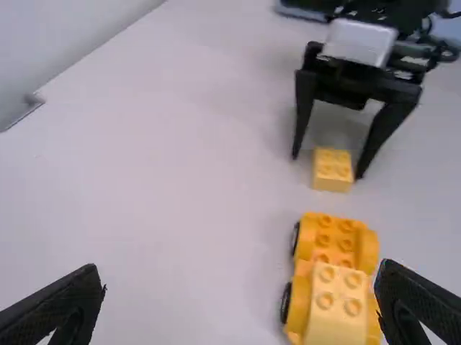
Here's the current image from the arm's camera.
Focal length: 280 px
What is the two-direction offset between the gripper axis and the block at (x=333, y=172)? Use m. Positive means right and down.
(0.086, 0.036)
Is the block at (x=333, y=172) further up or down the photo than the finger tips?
up
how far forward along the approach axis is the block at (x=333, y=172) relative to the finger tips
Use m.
0.157
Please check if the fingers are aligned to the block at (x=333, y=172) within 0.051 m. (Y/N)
N
